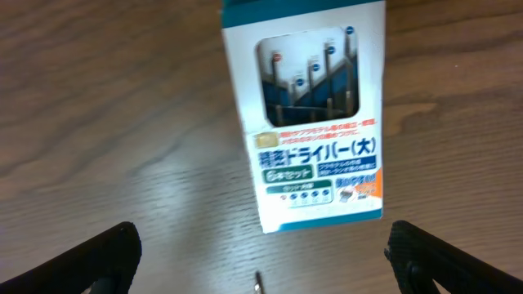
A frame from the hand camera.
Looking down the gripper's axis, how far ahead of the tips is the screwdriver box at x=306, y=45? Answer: 3 in
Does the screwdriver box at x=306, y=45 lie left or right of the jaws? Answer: right
